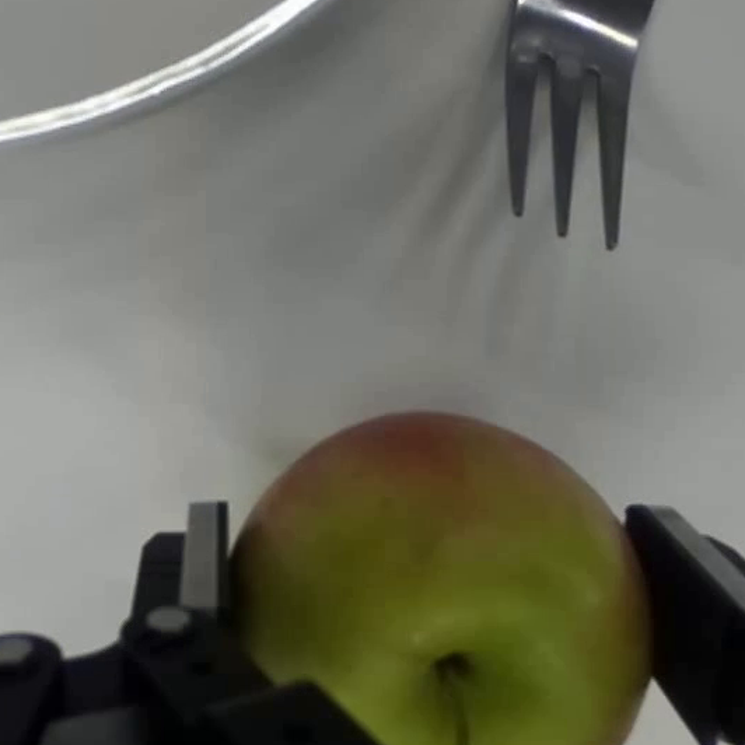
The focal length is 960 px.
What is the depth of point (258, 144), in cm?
17.7
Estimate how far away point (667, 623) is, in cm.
14.7
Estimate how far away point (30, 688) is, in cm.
10.9
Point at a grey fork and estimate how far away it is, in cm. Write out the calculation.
Pixel: (584, 18)
Edge pixels: (505, 73), (631, 92)
Apparent size = sqrt((631 - 505)^2 + (92 - 73)^2) = 127 px
Real size: about 2.4 cm
Distance = focal length * real size / apparent size = 960 * 2.4 / 127 = 18.1 cm
